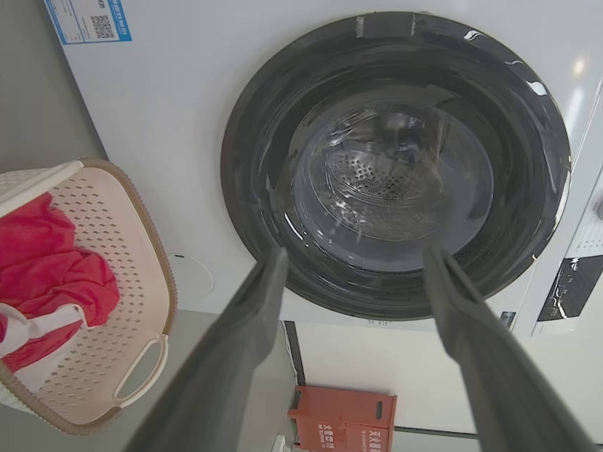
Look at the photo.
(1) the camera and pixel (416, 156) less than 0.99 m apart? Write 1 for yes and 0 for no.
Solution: 1
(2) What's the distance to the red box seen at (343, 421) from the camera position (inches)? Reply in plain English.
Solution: From the lens, the red box seen at (343, 421) is about 67.4 in away.
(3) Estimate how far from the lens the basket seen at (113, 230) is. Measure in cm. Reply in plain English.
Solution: The basket seen at (113, 230) has a depth from the camera of 56.9 cm.
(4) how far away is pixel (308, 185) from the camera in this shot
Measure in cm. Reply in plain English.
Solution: The depth of pixel (308, 185) is 60.0 cm.
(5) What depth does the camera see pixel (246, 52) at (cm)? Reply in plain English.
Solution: The z-distance from the camera to pixel (246, 52) is 48.5 cm.
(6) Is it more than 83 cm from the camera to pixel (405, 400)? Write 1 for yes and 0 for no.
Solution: 1
